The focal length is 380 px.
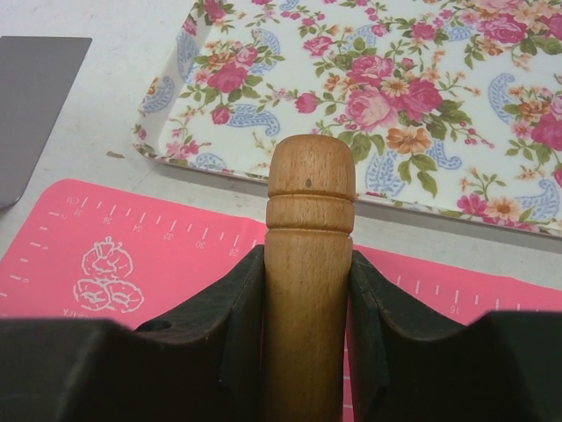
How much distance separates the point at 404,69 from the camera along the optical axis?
0.239 meters

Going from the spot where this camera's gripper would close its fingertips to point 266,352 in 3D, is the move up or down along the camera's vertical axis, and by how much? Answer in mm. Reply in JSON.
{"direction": "down", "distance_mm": 25}

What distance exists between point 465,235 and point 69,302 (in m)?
0.209

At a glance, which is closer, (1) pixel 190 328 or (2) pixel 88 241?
(1) pixel 190 328

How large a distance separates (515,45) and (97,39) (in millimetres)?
294

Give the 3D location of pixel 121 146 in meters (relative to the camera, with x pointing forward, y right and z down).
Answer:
(0.245, -0.098, -0.040)

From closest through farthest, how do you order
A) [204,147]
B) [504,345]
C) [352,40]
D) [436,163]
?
[504,345], [436,163], [204,147], [352,40]

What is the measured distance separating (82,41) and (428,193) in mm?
267

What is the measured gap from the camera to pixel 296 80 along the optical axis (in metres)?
0.245

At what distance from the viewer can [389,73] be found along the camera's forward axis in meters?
0.239

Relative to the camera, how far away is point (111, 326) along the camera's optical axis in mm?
41

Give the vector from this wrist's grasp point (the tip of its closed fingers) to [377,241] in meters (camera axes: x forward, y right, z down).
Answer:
(0.048, 0.041, -0.002)

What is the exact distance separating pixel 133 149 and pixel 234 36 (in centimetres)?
10.6

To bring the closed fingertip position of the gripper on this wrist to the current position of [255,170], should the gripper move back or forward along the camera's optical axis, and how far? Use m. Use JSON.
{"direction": "forward", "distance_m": 0.072}

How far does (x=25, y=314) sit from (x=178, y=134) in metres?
0.126

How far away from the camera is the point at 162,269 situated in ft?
0.678

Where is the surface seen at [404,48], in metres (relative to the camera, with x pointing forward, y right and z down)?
(0.246, 0.082, -0.108)

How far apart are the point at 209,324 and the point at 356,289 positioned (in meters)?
0.049

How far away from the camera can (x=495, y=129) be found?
21.3cm

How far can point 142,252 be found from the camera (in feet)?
0.696

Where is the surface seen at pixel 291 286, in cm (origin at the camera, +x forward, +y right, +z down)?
(11.5, 0.4, 2.3)

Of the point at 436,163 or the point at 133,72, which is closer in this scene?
the point at 436,163

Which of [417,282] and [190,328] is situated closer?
[190,328]

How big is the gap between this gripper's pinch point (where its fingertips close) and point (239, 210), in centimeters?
7.6

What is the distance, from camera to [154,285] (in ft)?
0.667

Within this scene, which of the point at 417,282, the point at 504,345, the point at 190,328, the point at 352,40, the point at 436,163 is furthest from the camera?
the point at 352,40

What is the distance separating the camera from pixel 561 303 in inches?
6.76
